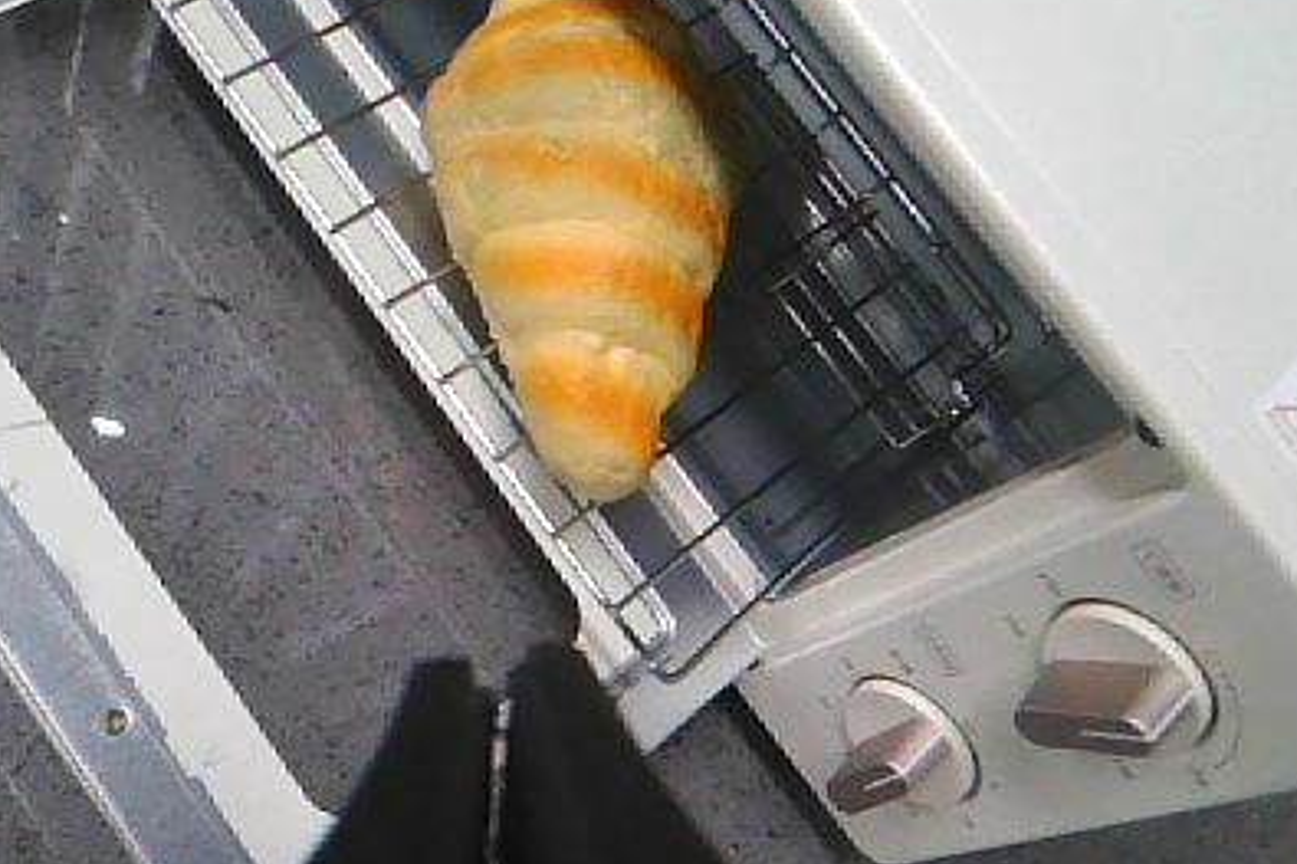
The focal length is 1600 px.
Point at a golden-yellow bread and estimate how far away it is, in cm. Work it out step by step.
Position in the image: (579, 133)
Edge pixels: (462, 263), (731, 150)
Size in the image = √((731 − 462)² + (263 − 150)²) = 292 px
True size ≈ 7.2 cm
Depth = focal length × true size ÷ size in the image = 1600 × 7.2 ÷ 292 = 39.5 cm
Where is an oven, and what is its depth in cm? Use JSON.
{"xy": [1104, 484], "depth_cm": 32.8}
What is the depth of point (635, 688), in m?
0.42
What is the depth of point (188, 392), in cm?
44.1
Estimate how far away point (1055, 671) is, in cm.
33.8
